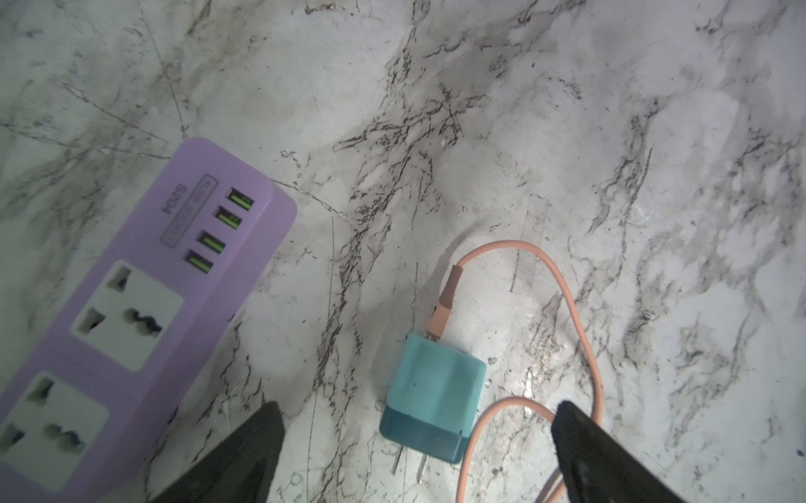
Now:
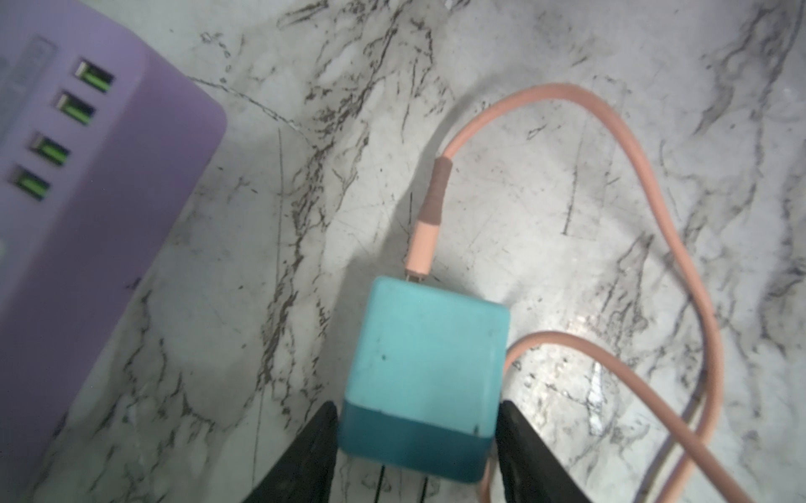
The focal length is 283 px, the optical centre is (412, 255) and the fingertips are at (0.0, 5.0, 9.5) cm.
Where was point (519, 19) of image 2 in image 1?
[486, 156]
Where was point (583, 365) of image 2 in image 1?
[521, 374]
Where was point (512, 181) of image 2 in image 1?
[480, 257]
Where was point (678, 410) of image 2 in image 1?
[576, 402]
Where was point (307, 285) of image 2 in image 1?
[348, 321]
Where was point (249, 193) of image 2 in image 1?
[311, 259]
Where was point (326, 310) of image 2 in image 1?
[360, 337]
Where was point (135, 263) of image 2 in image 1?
[234, 305]
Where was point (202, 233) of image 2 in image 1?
[278, 284]
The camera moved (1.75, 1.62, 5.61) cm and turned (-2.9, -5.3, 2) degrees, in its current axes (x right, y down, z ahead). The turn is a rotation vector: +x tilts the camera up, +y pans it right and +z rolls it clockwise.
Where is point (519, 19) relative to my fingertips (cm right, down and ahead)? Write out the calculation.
Match in image 1: (486, 156)
Lens distortion: small
Without the rotation = (486, 156) rotated by (2.9, 5.3, -2) degrees = (513, 133)
Shift in y = 133 − 19 = 114 px
Pixels from centre = 133 − 255 = -122 px
Depth = (focal length × move down − pixels from centre × move ahead) / shift = (283 × 1.62 − (-122) × 5.61) / 114 = (458.46 − (-684.42)) / 114 = 1142.88 / 114 = 10.0 cm
Right of the camera ≈ 3.8 cm
Down from the camera ≈ -7.9 cm
From the fingertips = (right, down, depth) − fingertips = (3.8, -7.9, 10.0) − (0.0, 5.0, 9.5) = (3.8, -12.9, 0.5) cm
Between the fingers? no
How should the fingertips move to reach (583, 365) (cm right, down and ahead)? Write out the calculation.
Match in image 1: (521, 374)
Lens distortion: small
Without the rotation = (521, 374) rotated by (2.9, 5.3, -2) degrees = (554, 358)
Shift in x = 554 − 583 = -29 px
Pixels from centre = 554 − 412 = 142 px
Depth = (focal length × move right − pixels from centre × move ahead) / shift = (283 × 1.75 − 142 × 5.61) / (-29) = (495.25 − 796.62) / (-29) = -301.37 / (-29) = 10.4 cm
Right of the camera ≈ 6.3 cm
Down from the camera ≈ 3.8 cm
From the fingertips = (right, down, depth) − fingertips = (6.3, 3.8, 10.4) − (0.0, 5.0, 9.5) = (6.3, -1.2, 0.9) cm
Between the fingers? no
